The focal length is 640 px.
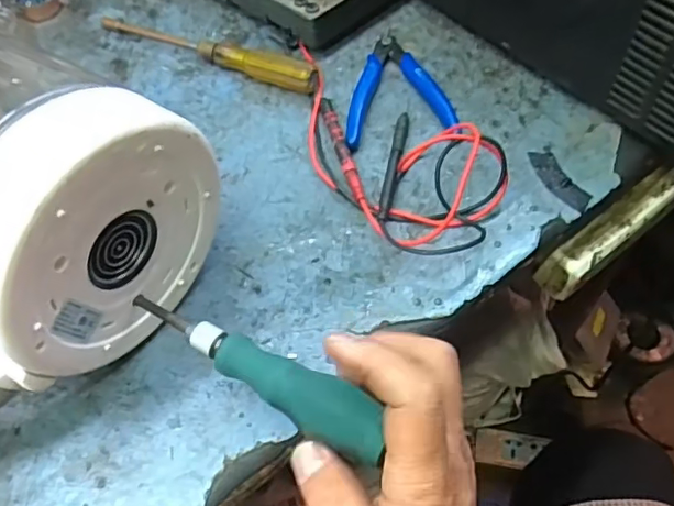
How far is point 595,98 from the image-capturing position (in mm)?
437

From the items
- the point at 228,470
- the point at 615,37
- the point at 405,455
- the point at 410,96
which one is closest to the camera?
the point at 405,455

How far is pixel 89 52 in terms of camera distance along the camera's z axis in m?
0.540

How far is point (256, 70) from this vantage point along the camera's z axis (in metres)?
0.487

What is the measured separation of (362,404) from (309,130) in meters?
0.238

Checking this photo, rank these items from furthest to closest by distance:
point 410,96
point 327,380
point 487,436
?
point 487,436
point 410,96
point 327,380

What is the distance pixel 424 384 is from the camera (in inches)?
10.03

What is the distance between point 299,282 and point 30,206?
176 millimetres

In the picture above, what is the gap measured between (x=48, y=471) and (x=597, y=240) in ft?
1.220

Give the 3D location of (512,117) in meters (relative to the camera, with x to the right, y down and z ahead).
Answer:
(0.128, -0.099, 0.462)

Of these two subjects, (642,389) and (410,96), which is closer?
(410,96)

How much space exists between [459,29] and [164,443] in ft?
1.261

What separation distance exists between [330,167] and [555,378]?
836 mm

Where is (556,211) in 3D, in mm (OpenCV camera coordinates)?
(143, -27, 413)

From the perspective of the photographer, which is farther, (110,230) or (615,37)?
(615,37)

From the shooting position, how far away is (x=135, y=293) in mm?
353

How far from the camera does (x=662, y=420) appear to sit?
3.764 ft

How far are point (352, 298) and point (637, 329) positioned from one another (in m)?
0.950

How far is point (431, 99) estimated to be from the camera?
1.535ft

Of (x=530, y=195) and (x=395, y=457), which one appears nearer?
(x=395, y=457)

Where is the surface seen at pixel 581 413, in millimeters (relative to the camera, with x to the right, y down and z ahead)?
(424, 278, 1104)

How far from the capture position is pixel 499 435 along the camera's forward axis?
3.755 ft

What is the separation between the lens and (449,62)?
0.498 metres
